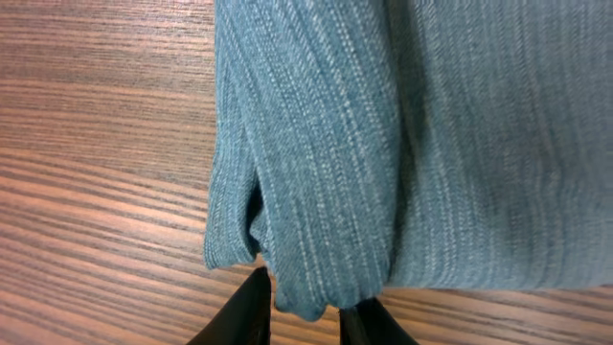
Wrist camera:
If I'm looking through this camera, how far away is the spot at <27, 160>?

About 14.8 cm.

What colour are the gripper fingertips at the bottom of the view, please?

The gripper fingertips are black.

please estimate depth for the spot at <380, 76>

About 7.3 cm.

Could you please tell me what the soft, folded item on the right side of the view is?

A piece of woven cloth

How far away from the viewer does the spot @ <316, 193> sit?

About 7.7 cm.

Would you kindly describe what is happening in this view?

A blue-grey piece of fabric lies folded on a brown surface with a wood-like grain. Two dark gripper fingertips are at the bottom of the view, right by the lower edge of a fold in the fabric.

